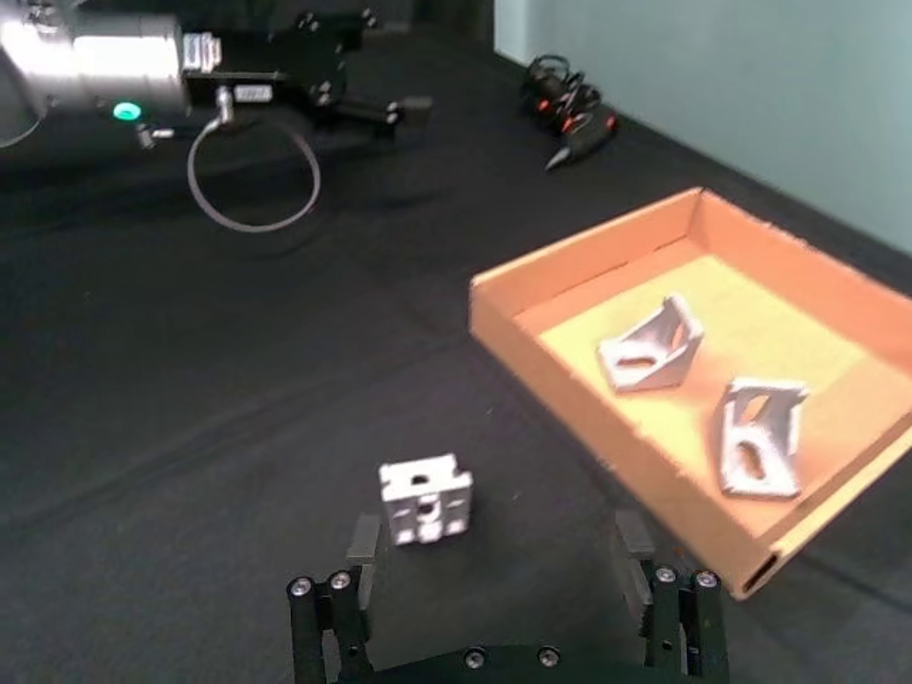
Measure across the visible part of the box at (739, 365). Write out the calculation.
Physical size ≈ 20.6 cm
Endpoints: (600, 225), (863, 490)
Size in the image = sqrt((863 - 600)^2 + (490 - 225)^2) = 373 px
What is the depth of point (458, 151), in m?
0.520
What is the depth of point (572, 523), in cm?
25.8
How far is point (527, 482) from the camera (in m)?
0.273
